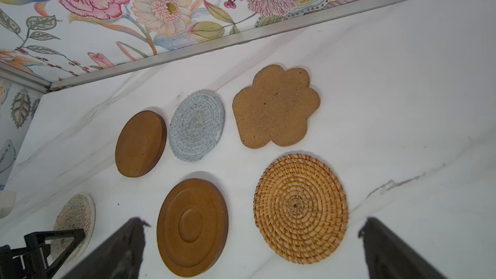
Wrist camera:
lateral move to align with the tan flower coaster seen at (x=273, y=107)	right: 2.7 cm
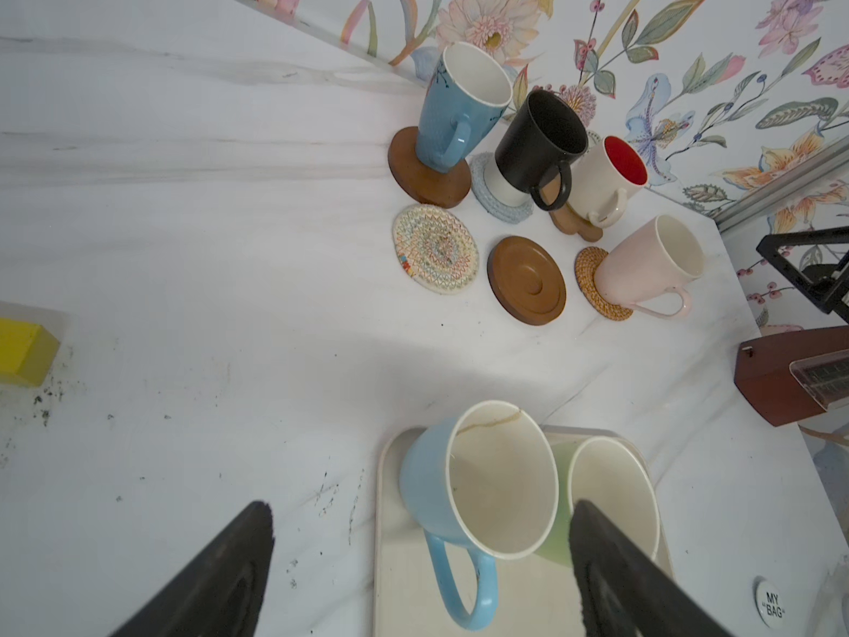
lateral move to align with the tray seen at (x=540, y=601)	right: 10.0 cm
